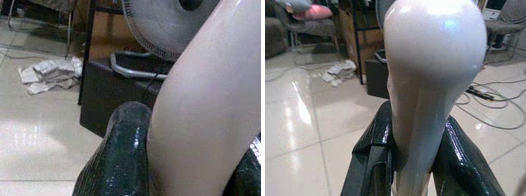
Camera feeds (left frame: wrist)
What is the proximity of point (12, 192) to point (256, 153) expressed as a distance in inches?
36.39

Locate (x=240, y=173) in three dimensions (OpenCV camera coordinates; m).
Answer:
(0.022, 0.015, 0.059)

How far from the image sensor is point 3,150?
39.59 inches

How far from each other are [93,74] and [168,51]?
0.281 metres

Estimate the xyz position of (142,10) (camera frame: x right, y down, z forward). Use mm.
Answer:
(38, -275, 930)

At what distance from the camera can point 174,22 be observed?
959 mm

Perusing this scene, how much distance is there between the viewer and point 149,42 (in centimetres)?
99.6

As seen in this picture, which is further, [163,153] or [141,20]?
[141,20]

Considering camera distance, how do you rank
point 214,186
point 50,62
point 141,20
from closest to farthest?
point 214,186, point 141,20, point 50,62

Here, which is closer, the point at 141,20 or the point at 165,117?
the point at 165,117

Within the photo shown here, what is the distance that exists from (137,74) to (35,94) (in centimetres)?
55.5

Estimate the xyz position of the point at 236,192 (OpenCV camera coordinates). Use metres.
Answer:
(0.021, 0.019, 0.058)

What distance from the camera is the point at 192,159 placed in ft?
0.194

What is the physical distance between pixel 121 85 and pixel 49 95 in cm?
46.3

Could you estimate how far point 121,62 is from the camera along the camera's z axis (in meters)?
1.052

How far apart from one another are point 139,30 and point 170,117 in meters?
0.931

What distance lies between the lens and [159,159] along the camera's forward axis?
64mm

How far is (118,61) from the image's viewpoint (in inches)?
41.53

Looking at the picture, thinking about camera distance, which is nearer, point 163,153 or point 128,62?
point 163,153

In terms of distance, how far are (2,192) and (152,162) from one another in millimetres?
916

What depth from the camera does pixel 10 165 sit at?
3.136 ft

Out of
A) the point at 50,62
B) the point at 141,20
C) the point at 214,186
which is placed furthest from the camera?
the point at 50,62

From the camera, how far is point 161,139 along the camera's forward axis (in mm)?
63
